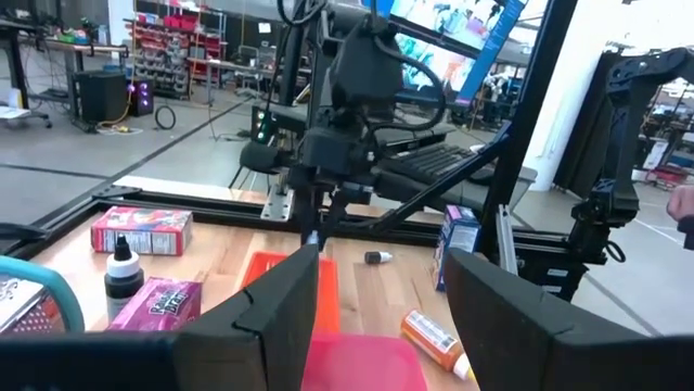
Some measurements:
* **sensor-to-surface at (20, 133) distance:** 3.33 metres.
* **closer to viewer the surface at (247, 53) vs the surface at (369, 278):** The surface at (369, 278).
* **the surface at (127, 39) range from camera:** 4.48 metres.
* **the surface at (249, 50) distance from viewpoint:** 4.95 metres.
